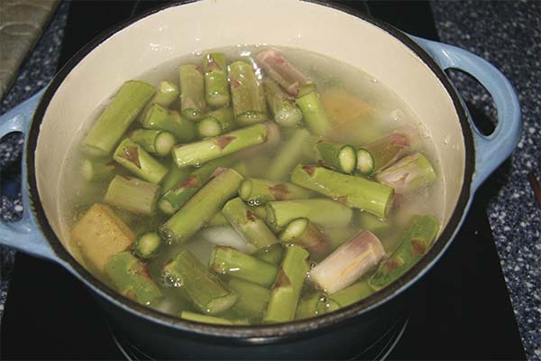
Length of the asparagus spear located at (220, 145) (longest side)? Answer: 5.7 cm.
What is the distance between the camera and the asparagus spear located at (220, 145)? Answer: 59.5 cm.
